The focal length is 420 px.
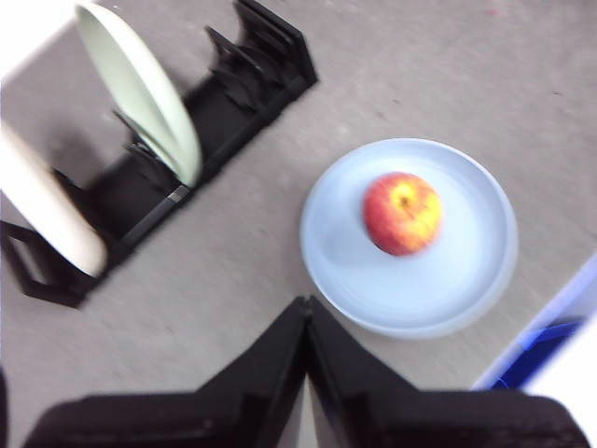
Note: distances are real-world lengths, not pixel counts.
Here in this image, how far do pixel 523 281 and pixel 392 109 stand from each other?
0.234 metres

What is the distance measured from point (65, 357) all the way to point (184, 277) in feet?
0.522

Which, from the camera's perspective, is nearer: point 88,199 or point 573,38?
point 573,38

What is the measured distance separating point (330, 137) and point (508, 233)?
22.1 cm

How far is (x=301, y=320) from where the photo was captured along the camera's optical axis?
0.362 feet

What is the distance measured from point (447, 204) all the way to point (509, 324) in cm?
12.7

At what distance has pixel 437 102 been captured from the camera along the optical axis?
0.482 meters

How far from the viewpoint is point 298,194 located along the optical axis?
0.484m

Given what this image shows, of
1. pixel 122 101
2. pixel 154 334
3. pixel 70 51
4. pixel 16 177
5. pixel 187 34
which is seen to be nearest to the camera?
pixel 16 177

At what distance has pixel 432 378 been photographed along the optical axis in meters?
0.383

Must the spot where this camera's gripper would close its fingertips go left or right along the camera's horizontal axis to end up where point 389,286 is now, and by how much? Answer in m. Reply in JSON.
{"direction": "right", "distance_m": 0.081}

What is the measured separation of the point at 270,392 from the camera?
0.254 feet

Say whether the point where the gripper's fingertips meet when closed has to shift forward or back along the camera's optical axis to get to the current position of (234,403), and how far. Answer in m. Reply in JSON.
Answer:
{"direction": "back", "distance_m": 0.068}

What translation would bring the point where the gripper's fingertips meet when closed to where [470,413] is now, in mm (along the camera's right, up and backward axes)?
(20, 6, 70)

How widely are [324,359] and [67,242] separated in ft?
1.200

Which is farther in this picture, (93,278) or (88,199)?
(88,199)

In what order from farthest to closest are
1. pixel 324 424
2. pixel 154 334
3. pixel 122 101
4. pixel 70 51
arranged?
pixel 70 51 → pixel 122 101 → pixel 154 334 → pixel 324 424

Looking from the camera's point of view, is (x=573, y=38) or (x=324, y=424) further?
(x=573, y=38)

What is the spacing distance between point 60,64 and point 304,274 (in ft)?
1.775

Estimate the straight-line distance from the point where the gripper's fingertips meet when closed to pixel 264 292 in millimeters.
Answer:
333

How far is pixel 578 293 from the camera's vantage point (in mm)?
380

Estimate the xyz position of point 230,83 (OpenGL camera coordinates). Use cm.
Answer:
(-9.5, 17.9, -54.0)

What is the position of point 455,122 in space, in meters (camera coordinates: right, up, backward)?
(0.165, 0.112, -0.468)

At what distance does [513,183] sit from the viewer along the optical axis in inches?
16.85

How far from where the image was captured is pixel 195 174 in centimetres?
45.9

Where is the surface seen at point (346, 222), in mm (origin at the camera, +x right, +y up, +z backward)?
(44, 2, -451)

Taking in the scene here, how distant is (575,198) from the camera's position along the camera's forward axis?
0.409 m
